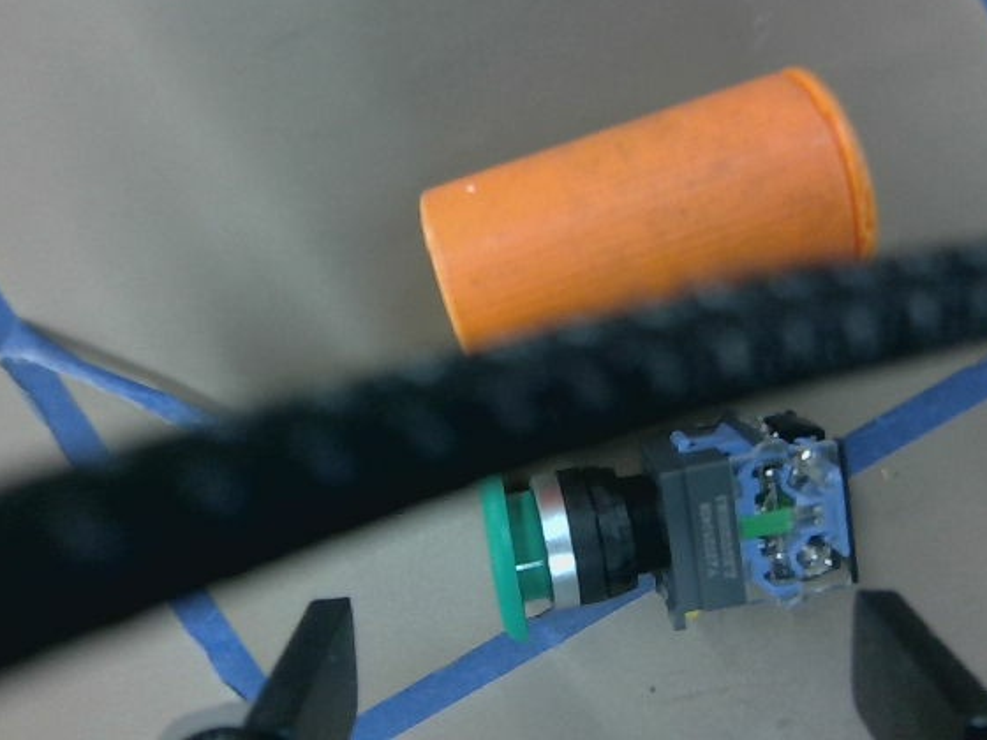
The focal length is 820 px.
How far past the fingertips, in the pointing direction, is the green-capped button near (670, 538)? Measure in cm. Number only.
1.2
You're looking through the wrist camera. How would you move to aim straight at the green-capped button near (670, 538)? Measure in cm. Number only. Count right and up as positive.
(1.6, 1.1)
